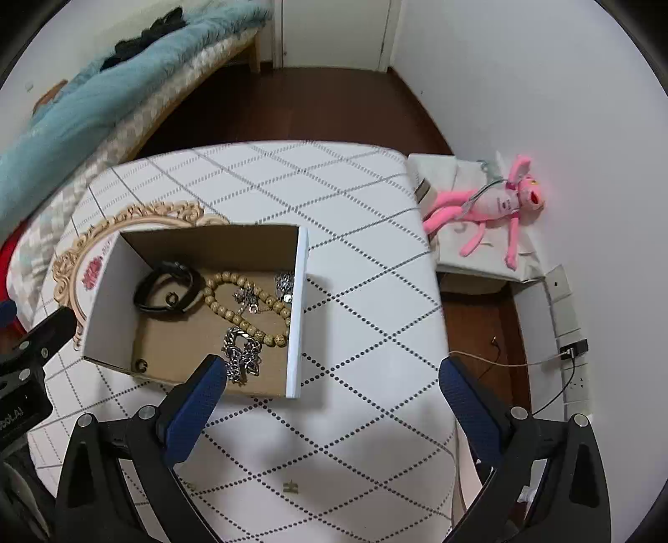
Looking at pixel x=203, y=446 and pixel x=436, y=298, what sits nearer the lens is pixel x=203, y=446.
Looking at pixel x=262, y=122 and pixel x=481, y=275, what sits nearer the lens is pixel x=481, y=275.
Comparing pixel x=396, y=375 with pixel x=246, y=88, the nearer to the camera is pixel x=396, y=375.
The picture puts pixel x=429, y=370 at a depth of 21 cm.
The distance of pixel x=396, y=375 from pixel x=481, y=275 is about 50 cm.
Pixel x=429, y=370 lies at a distance from pixel x=262, y=122 of about 133 cm.
